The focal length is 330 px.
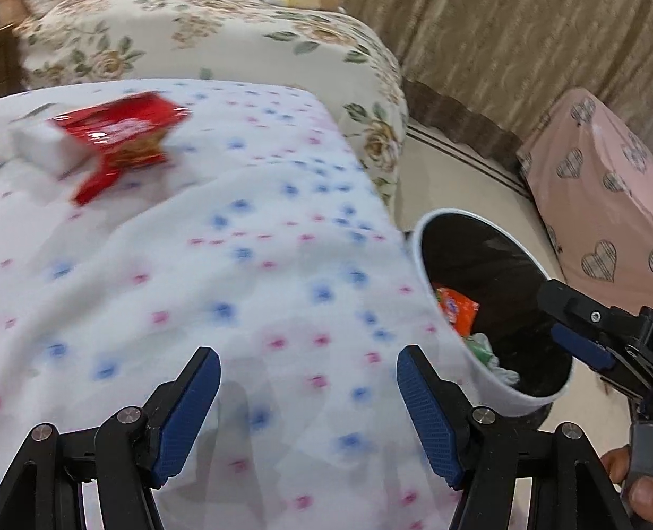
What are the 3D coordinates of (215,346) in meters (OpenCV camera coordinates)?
(-0.047, 0.035, 0.131)

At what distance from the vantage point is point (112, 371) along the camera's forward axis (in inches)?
4.22

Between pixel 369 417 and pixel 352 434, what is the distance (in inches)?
0.47

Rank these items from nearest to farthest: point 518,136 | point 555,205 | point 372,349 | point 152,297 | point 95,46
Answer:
point 152,297 → point 372,349 → point 95,46 → point 555,205 → point 518,136

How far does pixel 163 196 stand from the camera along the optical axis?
0.176 meters

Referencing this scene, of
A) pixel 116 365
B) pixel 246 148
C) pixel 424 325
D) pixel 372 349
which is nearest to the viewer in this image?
pixel 116 365

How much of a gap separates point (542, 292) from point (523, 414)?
0.109 metres

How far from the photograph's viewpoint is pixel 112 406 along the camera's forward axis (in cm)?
9.9

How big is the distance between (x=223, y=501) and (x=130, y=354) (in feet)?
0.230

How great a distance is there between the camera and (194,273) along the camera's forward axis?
15.0cm

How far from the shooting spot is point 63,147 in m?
0.150

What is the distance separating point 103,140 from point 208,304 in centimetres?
10.1

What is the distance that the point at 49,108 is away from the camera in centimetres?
16.2

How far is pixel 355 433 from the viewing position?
4.90 inches

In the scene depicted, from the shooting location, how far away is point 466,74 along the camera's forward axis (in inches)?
61.29

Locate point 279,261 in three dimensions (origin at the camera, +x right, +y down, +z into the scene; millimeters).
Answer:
(-24, -2, 170)

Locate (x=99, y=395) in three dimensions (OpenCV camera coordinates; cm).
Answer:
(-8.9, 5.2, 9.9)

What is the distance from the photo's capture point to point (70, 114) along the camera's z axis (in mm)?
121

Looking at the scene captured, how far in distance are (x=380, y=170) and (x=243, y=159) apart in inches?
25.29

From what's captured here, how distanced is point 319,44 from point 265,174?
685 millimetres

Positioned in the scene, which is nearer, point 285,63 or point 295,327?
point 295,327
